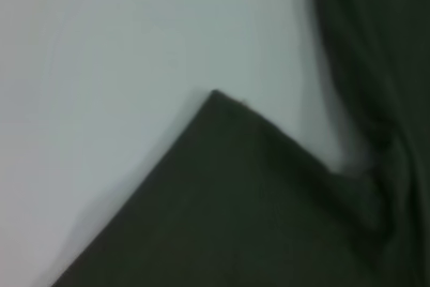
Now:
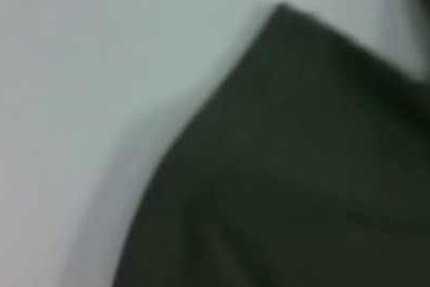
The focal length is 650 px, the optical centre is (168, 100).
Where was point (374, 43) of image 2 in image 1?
[297, 132]
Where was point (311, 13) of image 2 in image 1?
[241, 102]
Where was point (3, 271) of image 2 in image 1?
out of view
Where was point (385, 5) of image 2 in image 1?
[307, 97]
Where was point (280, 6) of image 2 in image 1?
[214, 94]
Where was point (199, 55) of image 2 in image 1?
[137, 138]
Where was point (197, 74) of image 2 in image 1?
[134, 157]
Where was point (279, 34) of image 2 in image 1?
[212, 121]
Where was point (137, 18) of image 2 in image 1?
[79, 101]
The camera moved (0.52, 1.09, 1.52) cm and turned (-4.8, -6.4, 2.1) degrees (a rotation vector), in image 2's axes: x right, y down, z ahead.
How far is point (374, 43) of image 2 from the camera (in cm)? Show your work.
In image 1: (297, 132)
Lens distortion: small
With the camera's turn undone = (297, 132) rotated by (4.8, 6.4, -2.1) degrees = (375, 71)
Parallax in y = 71 - 43 = 28 px
Pixels from centre = 71 - 100 = -29 px
Depth = (focal length * move down - pixels from centre * move ahead) / parallax = (650 * 1.09 - (-29) * 1.52) / 28 = (708.5 - (-44.08)) / 28 = 752.58 / 28 = 26.9 cm
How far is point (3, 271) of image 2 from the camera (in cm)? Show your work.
In image 1: out of view, so can't triangulate
Depth ≈ 21.3 cm
